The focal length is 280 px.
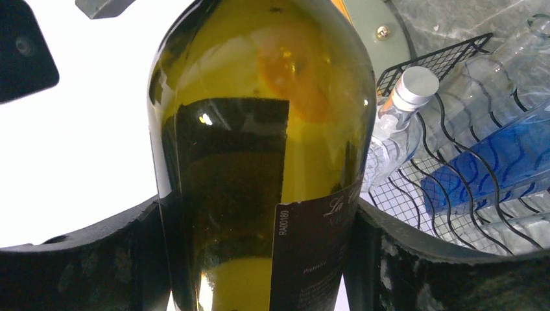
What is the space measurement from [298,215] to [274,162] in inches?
0.64

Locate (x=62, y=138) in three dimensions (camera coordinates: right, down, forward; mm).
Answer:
(-414, -36, 542)

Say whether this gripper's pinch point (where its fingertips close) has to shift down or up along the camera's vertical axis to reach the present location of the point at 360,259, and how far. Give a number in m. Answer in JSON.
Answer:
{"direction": "down", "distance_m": 0.020}

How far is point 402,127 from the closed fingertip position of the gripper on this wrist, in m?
0.22

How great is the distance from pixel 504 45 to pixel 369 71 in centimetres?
34.3

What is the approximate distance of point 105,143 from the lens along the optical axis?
55.0 centimetres

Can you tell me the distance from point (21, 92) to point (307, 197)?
0.15 meters

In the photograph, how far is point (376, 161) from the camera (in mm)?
352

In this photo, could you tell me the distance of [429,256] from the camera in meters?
0.06

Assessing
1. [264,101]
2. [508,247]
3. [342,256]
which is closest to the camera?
[264,101]

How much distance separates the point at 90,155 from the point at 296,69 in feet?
1.98

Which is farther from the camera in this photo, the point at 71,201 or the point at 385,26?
the point at 71,201

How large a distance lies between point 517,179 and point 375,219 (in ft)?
0.89

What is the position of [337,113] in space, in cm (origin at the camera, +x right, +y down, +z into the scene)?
(1.6, -1.1, 7.3)

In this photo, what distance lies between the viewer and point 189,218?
0.265 ft

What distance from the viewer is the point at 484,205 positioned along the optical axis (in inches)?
14.84

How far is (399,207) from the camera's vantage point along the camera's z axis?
46.3cm

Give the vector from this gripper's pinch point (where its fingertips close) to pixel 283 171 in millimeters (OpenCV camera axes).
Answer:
(8, -14, -78)

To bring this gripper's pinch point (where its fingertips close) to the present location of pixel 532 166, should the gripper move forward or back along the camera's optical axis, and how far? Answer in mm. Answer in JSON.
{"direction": "forward", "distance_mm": 111}

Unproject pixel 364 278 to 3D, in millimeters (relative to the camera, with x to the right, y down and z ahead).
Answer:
(32, 43, 98)

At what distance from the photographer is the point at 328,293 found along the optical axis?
9.8 cm

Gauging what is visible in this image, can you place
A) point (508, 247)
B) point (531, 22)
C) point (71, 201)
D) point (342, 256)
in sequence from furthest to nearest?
point (71, 201) → point (508, 247) → point (531, 22) → point (342, 256)

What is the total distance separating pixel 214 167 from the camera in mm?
72

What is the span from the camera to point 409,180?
18.24 inches

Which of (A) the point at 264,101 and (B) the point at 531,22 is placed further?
(B) the point at 531,22

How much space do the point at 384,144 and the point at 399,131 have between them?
0.02 m

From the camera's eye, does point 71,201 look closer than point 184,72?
No
